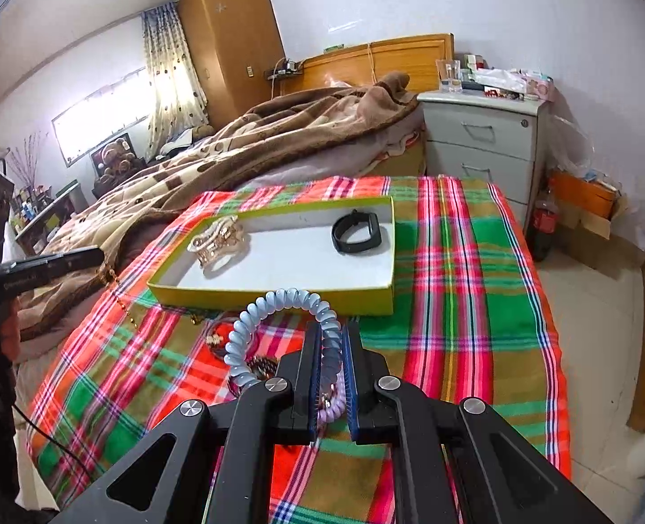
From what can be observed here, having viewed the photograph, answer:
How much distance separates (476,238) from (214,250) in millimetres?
303

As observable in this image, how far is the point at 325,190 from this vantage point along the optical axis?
0.410 metres

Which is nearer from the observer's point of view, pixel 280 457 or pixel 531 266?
pixel 280 457

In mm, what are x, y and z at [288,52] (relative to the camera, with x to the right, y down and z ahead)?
(-288, -1684, 1736)

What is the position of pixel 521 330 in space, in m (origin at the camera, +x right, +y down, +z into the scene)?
(0.156, 0.054, 0.170)

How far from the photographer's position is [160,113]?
1.953 m

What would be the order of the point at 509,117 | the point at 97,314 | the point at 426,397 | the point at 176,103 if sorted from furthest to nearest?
the point at 176,103 > the point at 509,117 > the point at 97,314 > the point at 426,397

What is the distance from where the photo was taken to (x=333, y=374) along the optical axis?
4.50 inches

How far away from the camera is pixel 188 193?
62.4cm

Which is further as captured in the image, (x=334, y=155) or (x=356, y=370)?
(x=334, y=155)

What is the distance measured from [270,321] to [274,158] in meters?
0.530

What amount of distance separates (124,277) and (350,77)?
1558 millimetres

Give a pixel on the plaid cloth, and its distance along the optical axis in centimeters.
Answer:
[465,319], 19.6 centimeters

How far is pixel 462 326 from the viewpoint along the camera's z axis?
7.57 inches

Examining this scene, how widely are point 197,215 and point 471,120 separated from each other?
78.5cm

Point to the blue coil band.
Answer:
(259, 319)

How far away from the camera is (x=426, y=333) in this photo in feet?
0.647

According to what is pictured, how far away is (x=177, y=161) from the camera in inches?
47.07

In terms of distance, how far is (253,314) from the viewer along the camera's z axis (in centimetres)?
12.7
